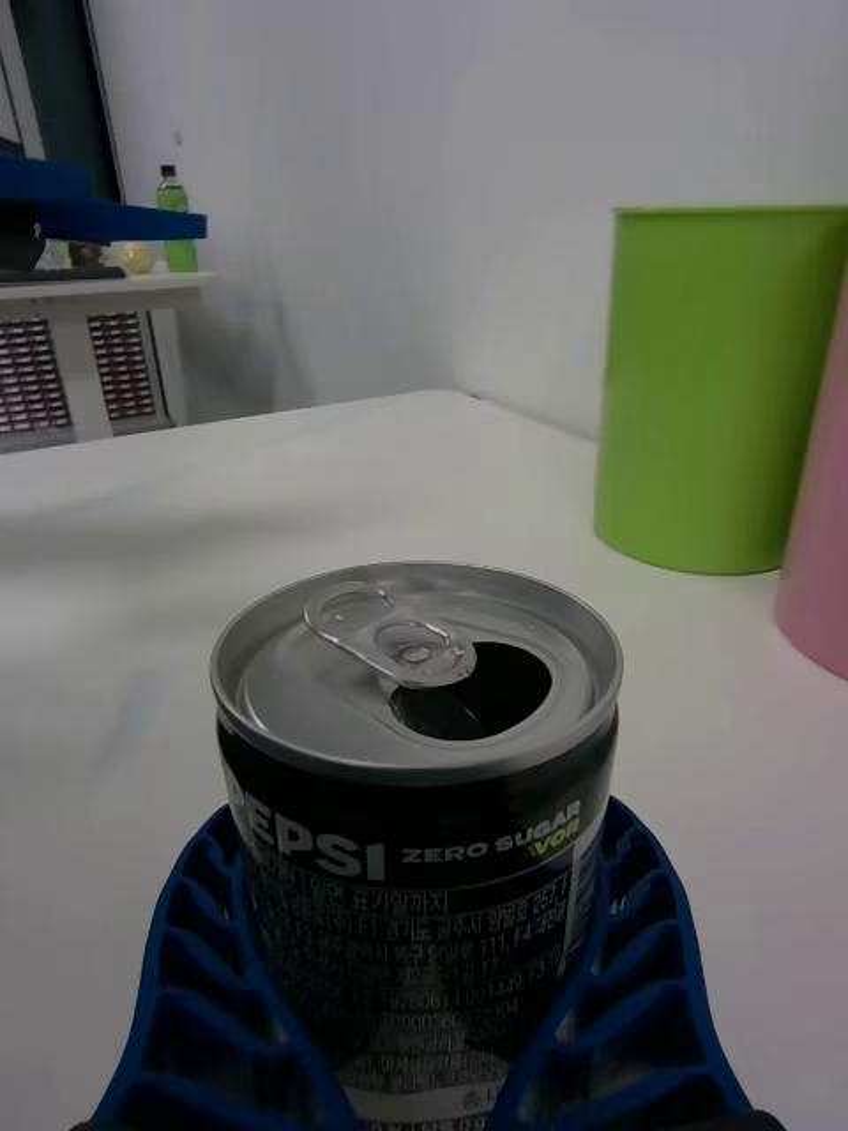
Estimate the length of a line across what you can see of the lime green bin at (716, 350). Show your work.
Physical span ≈ 21.5 cm
Edges: (706, 571), (734, 209)
Apparent span = √((734 - 706)² + (571 - 209)²) = 363 px
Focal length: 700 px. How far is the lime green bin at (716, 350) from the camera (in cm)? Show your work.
Depth = focal length × physical span / apparent span = 700 × 21.5 / 363 = 41.5 cm
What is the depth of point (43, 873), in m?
0.26
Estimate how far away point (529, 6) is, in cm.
66.1
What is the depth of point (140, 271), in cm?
149.3
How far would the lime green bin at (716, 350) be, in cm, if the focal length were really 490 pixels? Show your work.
Depth = focal length × physical span / apparent span = 490 × 21.5 / 363 = 29.0 cm
